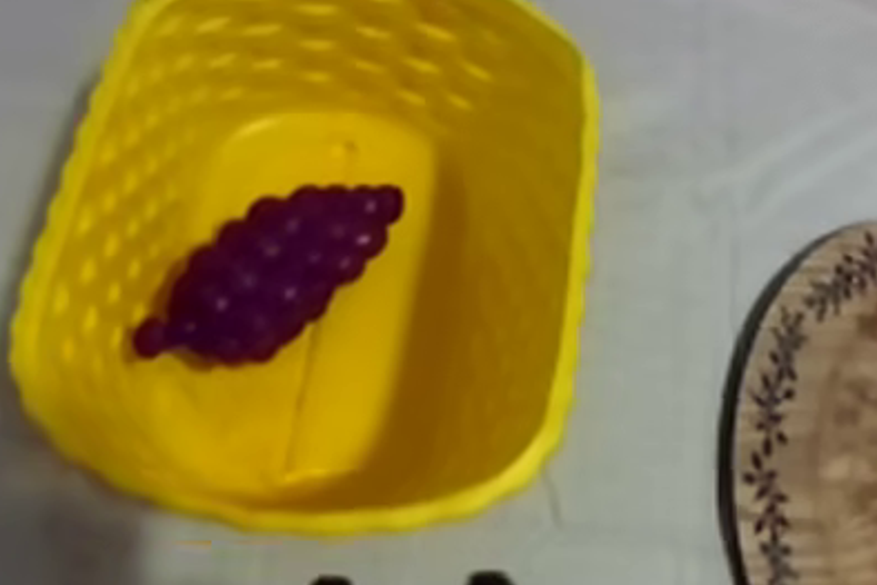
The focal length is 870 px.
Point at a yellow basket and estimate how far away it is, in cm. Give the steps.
Pixel: (542, 261)
Edge pixels: (45, 223), (584, 272)
Span in the image = √((584 - 45)² + (272 - 223)²) = 541 px
Physical span ≈ 19.7 cm
Distance from the camera = focal length × physical span / span in the image = 870 × 19.7 / 541 = 31.7 cm
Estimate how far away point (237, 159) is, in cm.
42.6
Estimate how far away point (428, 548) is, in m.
0.388
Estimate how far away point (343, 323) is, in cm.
40.9
